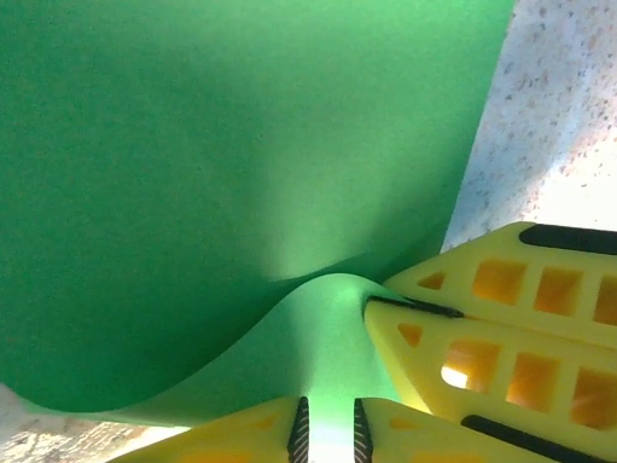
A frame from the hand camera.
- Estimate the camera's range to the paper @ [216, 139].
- 7.3 cm
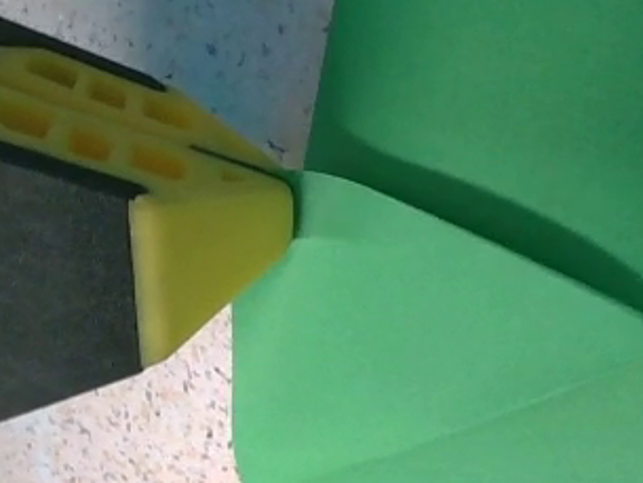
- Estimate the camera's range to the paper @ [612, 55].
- 12.9 cm
